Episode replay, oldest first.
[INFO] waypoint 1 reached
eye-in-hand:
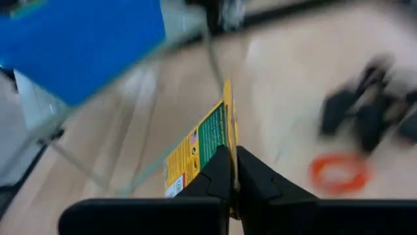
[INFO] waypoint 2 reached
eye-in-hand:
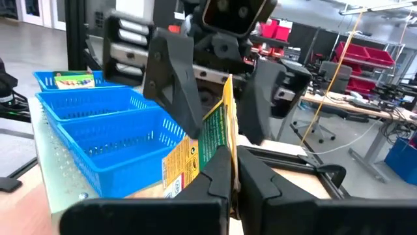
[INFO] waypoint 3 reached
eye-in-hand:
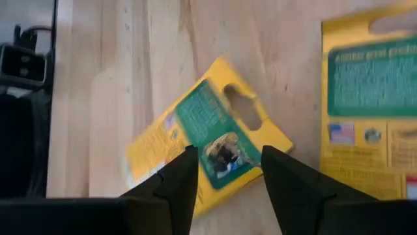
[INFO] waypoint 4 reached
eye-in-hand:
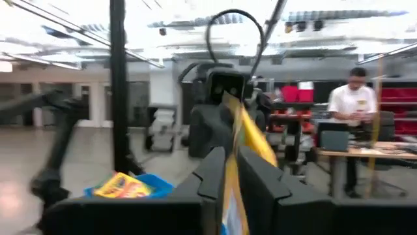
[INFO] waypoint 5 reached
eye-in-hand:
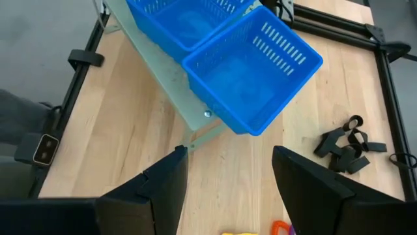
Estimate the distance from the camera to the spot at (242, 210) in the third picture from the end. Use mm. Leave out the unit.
115
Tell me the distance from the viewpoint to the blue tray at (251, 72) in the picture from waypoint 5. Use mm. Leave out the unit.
301
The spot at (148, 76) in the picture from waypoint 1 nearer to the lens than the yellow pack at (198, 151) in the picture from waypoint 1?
no
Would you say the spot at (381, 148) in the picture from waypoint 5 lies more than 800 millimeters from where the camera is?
no
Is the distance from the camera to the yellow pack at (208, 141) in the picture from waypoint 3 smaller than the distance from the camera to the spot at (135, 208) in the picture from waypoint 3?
no
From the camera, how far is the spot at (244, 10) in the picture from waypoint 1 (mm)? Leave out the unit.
552
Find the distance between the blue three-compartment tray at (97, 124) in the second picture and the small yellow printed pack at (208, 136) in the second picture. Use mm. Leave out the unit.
200
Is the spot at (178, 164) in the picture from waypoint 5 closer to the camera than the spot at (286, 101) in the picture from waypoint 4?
yes
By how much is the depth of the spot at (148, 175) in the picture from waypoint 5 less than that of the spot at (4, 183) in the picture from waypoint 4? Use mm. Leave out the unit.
2859
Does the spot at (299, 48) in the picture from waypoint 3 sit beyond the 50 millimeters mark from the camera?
yes
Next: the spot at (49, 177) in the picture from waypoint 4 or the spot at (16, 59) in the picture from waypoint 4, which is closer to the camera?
spot at (49, 177) in the picture from waypoint 4
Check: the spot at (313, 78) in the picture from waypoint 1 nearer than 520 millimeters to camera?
yes
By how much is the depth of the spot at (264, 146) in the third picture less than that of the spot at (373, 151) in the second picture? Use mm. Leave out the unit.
2468
